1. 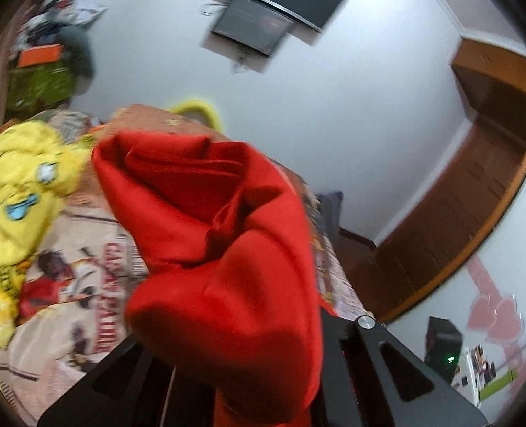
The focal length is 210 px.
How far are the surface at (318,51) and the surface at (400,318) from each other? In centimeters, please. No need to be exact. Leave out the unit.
174
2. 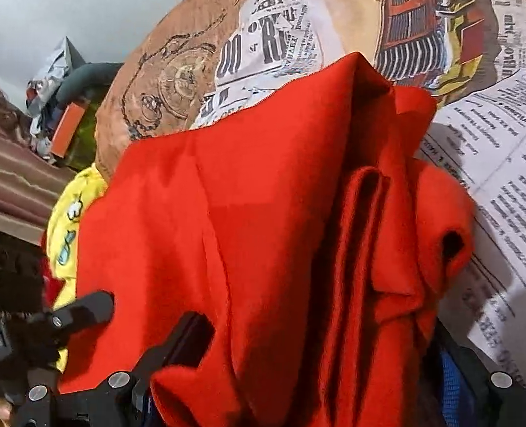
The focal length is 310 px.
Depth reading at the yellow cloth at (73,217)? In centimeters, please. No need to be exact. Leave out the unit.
54
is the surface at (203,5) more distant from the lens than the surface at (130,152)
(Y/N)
Y
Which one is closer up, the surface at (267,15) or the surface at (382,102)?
surface at (382,102)
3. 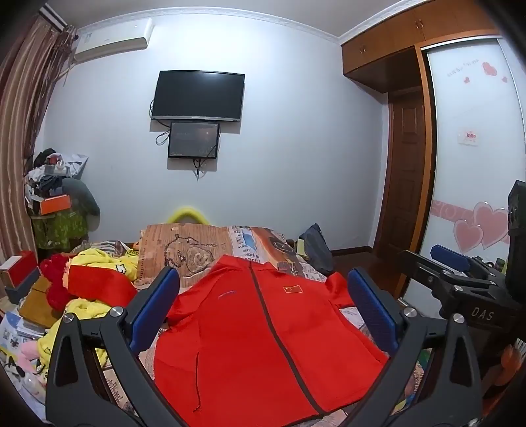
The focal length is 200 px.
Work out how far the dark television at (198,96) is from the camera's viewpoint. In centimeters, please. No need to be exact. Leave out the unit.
133
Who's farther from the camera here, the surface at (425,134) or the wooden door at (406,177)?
wooden door at (406,177)
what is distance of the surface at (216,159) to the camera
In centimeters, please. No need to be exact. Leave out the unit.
158
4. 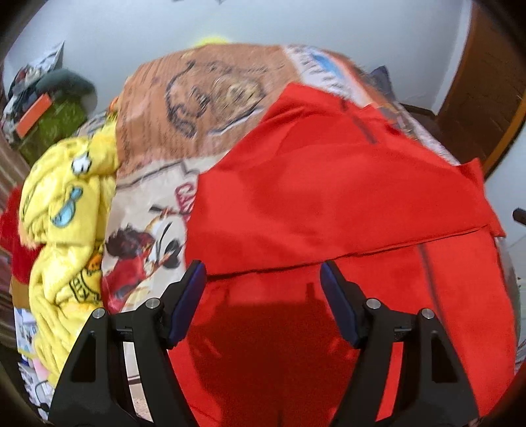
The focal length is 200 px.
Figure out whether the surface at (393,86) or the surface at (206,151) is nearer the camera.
surface at (206,151)
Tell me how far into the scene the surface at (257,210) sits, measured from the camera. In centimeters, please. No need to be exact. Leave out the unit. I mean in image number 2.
7
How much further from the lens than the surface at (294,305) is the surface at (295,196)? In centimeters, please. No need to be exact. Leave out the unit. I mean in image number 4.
7
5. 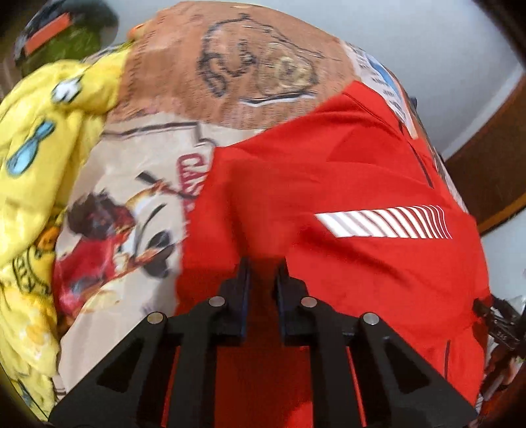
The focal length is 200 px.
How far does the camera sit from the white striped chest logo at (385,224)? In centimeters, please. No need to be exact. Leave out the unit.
15
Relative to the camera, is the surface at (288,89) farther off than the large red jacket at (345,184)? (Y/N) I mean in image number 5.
Y
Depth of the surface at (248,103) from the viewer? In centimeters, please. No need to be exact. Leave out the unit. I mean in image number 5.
28
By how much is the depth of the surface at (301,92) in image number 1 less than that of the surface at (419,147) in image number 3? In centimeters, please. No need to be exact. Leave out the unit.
38
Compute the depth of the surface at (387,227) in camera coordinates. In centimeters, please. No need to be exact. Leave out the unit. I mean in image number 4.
18
